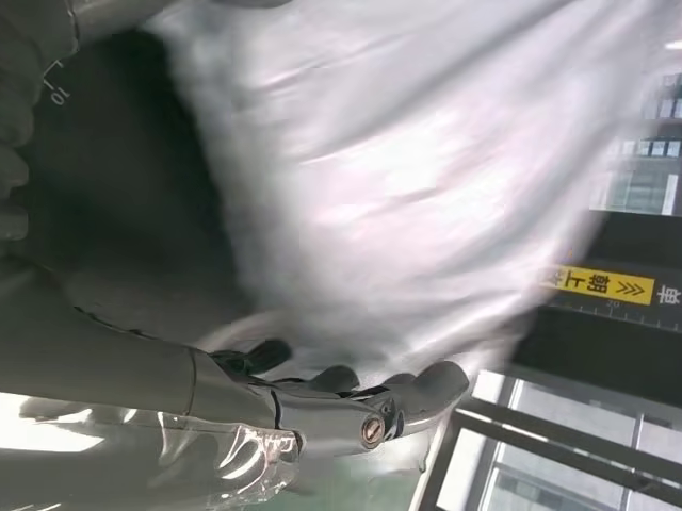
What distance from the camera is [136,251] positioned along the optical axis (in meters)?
0.22

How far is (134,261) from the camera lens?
0.22m

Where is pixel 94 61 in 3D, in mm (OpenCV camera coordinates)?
(-106, -84, 196)

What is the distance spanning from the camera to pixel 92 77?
0.646 ft

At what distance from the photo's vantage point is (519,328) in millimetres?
346

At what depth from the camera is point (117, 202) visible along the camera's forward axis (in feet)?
0.70

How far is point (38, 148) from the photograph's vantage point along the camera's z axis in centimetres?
18.4

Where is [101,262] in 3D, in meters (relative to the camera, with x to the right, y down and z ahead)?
(-0.110, 0.003, 0.210)

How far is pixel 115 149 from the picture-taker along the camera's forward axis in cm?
20.9

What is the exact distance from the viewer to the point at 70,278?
0.20 meters

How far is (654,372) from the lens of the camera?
0.963 ft

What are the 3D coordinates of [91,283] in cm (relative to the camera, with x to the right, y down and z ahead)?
(-11.4, 1.3, 20.7)
